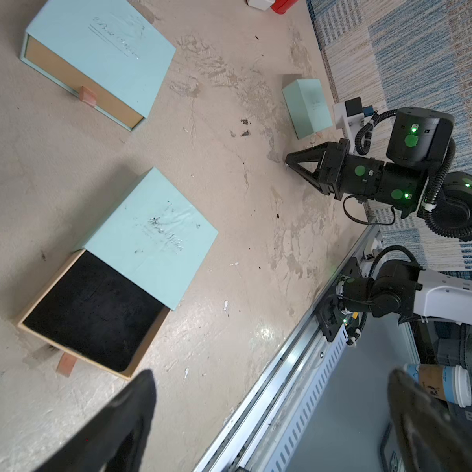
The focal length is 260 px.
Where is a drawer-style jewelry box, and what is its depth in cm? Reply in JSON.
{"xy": [157, 233], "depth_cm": 23.3}
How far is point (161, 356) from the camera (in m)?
0.254
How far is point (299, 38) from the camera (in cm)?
53.7
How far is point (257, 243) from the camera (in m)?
0.371
